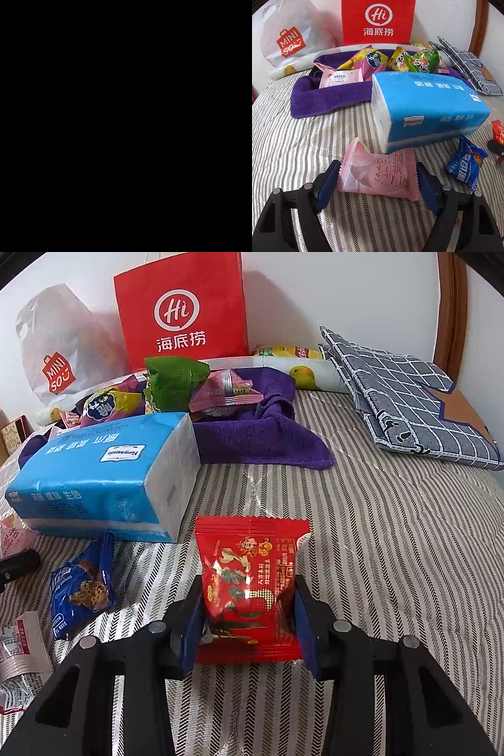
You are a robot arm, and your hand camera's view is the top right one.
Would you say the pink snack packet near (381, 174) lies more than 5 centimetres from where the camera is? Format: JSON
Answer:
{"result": true}
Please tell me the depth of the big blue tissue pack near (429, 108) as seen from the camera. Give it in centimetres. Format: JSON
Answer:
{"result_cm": 9.5}
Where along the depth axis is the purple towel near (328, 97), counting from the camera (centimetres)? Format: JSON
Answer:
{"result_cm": 15.1}
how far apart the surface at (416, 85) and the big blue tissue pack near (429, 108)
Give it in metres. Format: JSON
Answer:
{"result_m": 0.033}
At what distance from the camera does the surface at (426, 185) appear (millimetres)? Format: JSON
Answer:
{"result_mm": 77}
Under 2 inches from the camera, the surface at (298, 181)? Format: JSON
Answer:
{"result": false}
